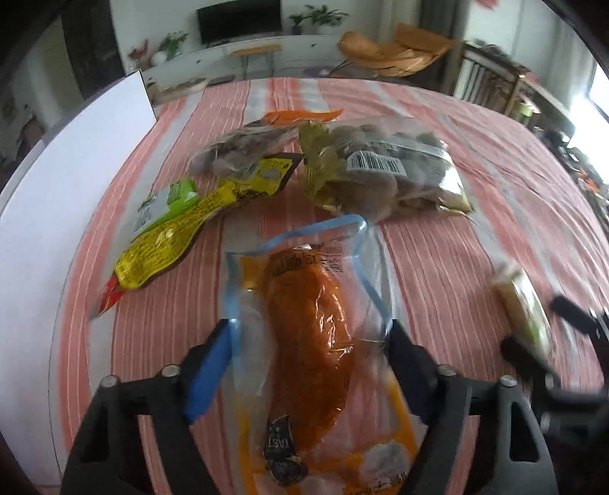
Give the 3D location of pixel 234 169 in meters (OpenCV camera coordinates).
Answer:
(-0.050, -0.064, 0.148)

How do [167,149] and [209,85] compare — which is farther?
[209,85]

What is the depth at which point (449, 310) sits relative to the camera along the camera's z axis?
0.122 m

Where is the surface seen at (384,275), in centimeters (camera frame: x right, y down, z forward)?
(4.5, 0.8, 13.4)

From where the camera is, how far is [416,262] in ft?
0.454

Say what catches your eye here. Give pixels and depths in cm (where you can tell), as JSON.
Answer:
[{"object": "yellow snack packet", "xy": [171, 244], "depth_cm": 11.8}, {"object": "orange snack", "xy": [308, 343], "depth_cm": 9.6}, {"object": "green-white packet", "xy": [163, 201], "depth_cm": 13.4}, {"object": "white board", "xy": [69, 191]}]

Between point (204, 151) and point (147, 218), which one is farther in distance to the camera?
point (204, 151)

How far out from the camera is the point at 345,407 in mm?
98

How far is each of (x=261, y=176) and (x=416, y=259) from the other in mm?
111

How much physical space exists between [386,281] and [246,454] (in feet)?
0.404

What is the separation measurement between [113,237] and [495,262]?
1.045ft

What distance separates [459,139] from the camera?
0.226m

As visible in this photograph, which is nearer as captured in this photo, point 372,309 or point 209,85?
point 372,309

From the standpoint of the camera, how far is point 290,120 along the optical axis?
0.204 metres

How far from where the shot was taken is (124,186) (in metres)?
0.187

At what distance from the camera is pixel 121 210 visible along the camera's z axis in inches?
6.67

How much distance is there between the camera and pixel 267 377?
0.338 feet

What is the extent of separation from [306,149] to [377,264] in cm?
8.4
